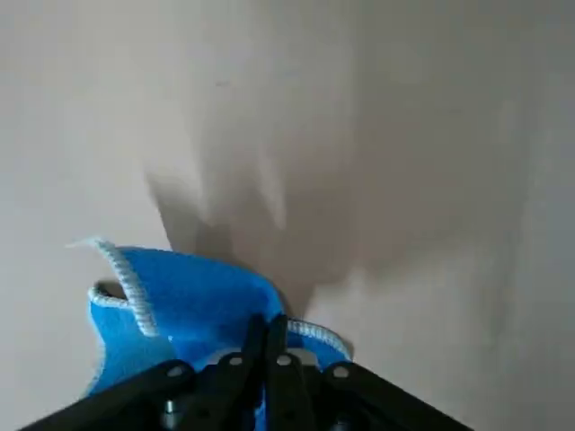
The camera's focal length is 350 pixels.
I'd like to know which is nearer the camera: pixel (447, 90) or pixel (119, 339).
pixel (447, 90)
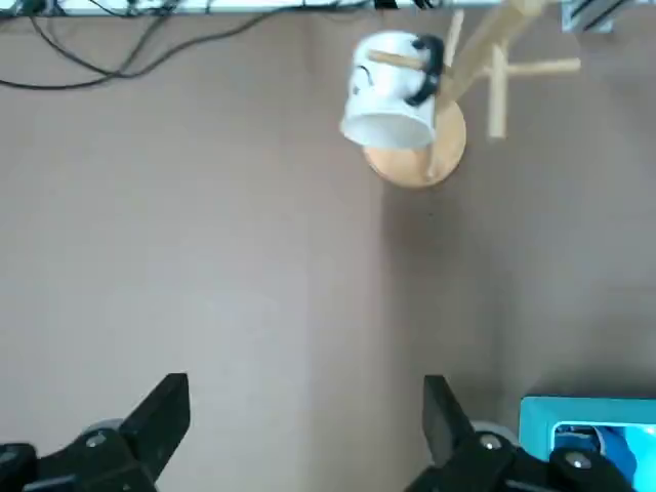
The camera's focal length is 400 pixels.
I'd like to know which is nearer the camera: pixel (144, 188) or the mug at (391, 93).
mug at (391, 93)
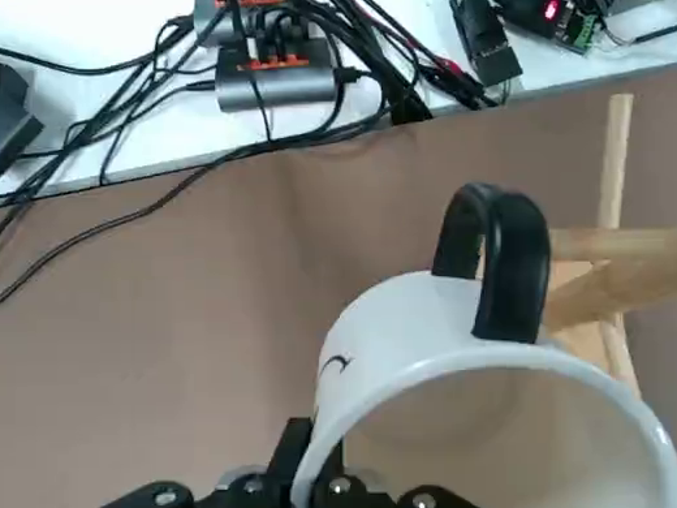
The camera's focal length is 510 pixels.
I'd like to know which is nearer the camera: the wooden peg at (625, 253) or pixel (311, 241).
wooden peg at (625, 253)
